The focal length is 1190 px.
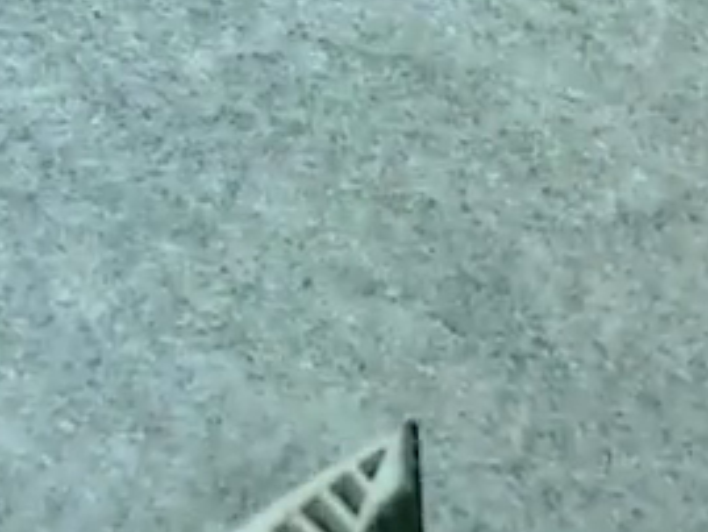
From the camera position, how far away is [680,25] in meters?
0.206

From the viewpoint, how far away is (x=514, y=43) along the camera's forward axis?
0.199 metres

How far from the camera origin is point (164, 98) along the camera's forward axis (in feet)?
0.613

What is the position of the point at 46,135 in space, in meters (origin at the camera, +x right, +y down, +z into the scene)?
(-0.044, -0.019, 0.182)

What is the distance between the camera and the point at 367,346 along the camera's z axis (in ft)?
0.578

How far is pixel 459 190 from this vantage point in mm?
188

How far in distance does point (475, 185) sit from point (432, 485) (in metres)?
0.048

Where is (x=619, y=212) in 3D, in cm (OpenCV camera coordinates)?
(4.3, -0.9, 19.0)

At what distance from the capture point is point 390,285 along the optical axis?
0.592ft

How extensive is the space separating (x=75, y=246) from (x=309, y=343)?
3.5cm

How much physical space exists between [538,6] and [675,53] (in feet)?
0.084

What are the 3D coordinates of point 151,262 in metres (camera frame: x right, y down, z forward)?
(-0.029, -0.001, 0.177)

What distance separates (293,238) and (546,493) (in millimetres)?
53

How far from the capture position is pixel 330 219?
18.3 centimetres

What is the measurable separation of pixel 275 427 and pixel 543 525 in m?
0.040

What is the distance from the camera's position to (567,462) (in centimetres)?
17.4

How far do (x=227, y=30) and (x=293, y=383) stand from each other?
0.192 ft

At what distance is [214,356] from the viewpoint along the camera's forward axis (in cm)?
17.2
